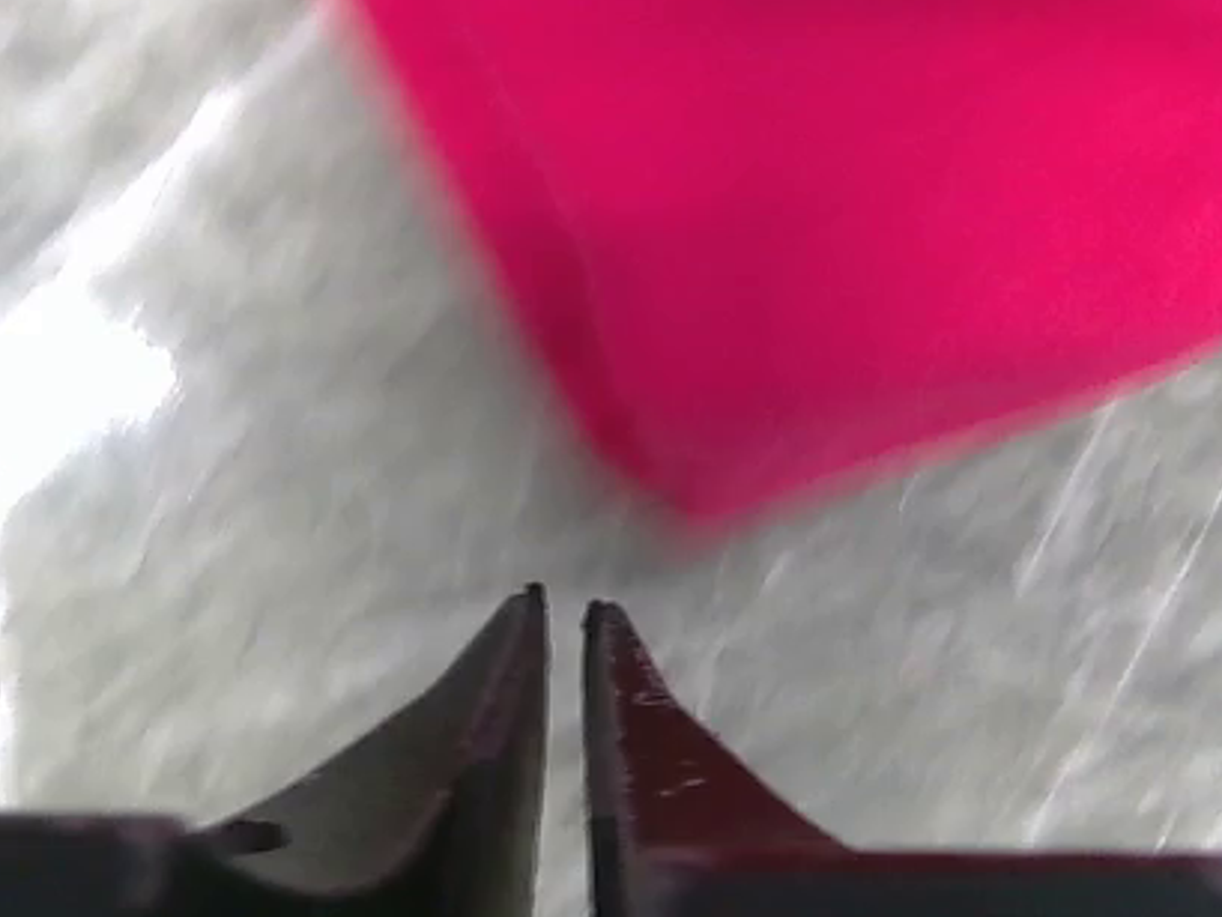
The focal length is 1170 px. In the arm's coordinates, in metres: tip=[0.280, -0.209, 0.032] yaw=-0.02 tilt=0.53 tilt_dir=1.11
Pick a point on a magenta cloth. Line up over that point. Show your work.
Magenta cloth: at (876, 106)
Where the gripper would land: (535, 548)
Gap right in the image ≈ 0.034 m
Gap up in the image ≈ 0.064 m
Image right, in the arm's axes = (cos(yaw), sin(yaw)) = (cos(-0.02), sin(-0.02)) = (1.000, -0.020)
Image up, in the arm's axes = (-sin(yaw), cos(yaw)) = (0.020, 1.000)
Move = gap right × image right + gap up × image up = 0.034 × (1.000, -0.020) + 0.064 × (0.020, 1.000) = (0.035, 0.063) m
Goal = tip + move = (0.280, -0.209) + (0.035, 0.063) = (0.315, -0.146) m
Distance to move = √(0.035² + 0.063²) = 0.072 m
Lined up before moving (within 0.02 m)? 0.072 ≥ 0.02, so no
